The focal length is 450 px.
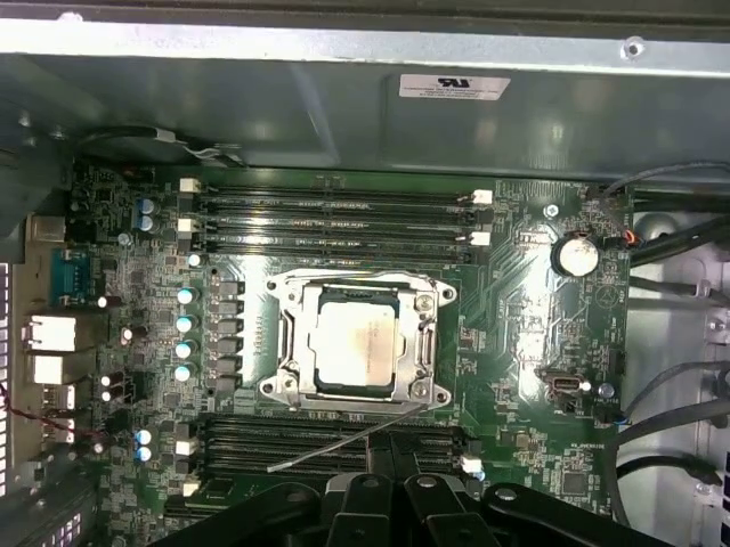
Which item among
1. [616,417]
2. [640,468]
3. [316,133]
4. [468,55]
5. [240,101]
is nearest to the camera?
[468,55]

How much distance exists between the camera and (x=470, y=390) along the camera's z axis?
0.25 meters

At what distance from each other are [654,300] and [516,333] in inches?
3.39

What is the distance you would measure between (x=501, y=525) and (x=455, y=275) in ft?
0.51

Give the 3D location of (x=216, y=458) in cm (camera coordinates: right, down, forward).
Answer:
(-8.1, 9.8, 24.7)

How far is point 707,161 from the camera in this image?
7.65 inches

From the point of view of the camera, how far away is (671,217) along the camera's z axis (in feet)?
0.84

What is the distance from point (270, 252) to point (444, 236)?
93mm

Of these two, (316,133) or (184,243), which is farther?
(184,243)

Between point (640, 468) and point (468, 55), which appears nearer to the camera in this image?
point (468, 55)

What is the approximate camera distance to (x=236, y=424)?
247 mm

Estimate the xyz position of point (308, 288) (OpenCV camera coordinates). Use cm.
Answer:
(-2.9, 0.5, 24.1)

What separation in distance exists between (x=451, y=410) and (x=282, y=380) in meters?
0.09

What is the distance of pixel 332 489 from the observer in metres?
0.11

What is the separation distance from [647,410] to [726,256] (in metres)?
0.10

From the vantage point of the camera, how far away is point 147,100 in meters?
0.16

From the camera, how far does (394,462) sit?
0.423ft

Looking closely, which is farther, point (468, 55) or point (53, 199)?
point (53, 199)

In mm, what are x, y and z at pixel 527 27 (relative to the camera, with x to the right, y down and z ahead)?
(34, -52, 91)

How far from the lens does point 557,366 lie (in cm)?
24.5

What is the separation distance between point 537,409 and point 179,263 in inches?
8.34

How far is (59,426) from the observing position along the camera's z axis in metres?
0.22

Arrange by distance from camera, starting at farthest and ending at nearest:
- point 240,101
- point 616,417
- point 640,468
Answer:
1. point 640,468
2. point 616,417
3. point 240,101
